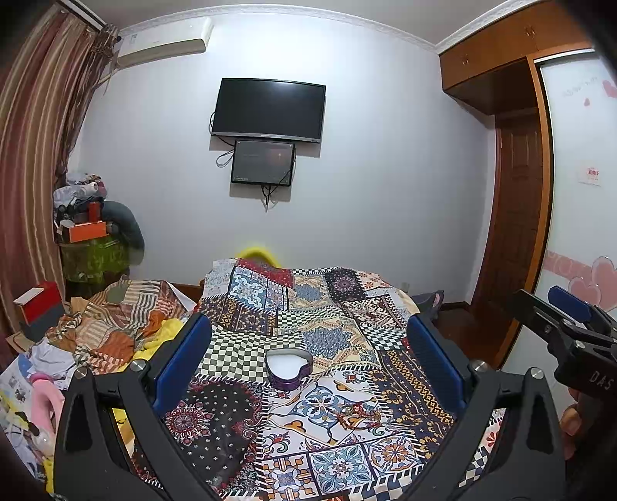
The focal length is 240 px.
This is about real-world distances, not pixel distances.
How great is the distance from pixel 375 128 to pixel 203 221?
4.646 feet

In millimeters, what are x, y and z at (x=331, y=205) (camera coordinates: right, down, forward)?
(156, -301, 1651)

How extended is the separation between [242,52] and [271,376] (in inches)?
77.40

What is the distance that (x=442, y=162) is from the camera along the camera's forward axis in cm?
168.3

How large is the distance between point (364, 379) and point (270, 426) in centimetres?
20.4

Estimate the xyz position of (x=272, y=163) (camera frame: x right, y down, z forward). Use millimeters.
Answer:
(-239, -553, 1454)

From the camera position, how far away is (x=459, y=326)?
69.16 inches

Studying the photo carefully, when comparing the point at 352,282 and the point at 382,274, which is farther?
the point at 382,274

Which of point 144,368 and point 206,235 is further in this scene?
point 206,235

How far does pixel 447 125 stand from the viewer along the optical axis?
160.9cm

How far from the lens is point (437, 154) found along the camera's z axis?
1662 mm

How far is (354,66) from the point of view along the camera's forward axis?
1.405 metres

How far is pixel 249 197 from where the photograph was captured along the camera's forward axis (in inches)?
61.27

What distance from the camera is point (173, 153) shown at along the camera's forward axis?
1.390 m

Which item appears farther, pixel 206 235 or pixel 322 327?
pixel 206 235

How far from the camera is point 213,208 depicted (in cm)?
153.4

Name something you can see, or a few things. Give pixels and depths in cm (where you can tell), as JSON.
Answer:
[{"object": "purple heart-shaped box", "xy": [289, 366], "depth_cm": 44.4}, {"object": "patterned bedspread", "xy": [339, 316], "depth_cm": 68.6}, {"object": "red box", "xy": [39, 308]}]

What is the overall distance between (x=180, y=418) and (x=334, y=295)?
0.755m
